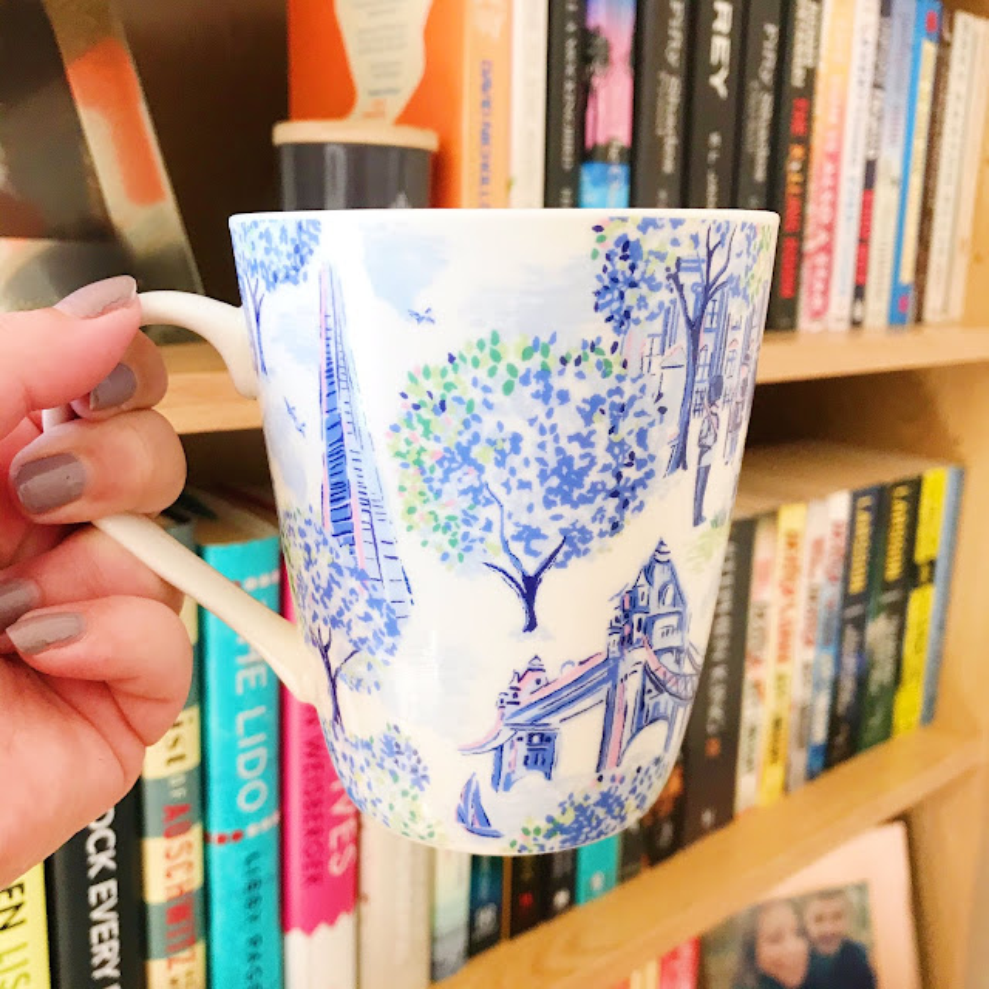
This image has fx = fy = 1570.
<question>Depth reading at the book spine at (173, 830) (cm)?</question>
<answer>Approximately 64.0 cm.</answer>
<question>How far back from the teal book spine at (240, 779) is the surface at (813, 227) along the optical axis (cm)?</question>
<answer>Approximately 14.2 cm.</answer>
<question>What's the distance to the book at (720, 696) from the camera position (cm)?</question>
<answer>Approximately 82.8 cm.</answer>
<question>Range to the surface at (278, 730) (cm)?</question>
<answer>Approximately 66.2 cm.</answer>
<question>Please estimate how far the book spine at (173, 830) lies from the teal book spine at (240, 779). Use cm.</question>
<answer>Approximately 3.3 cm.</answer>
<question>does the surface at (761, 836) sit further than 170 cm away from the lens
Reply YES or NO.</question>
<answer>NO.</answer>
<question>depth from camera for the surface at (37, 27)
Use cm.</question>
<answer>Approximately 61.5 cm.</answer>
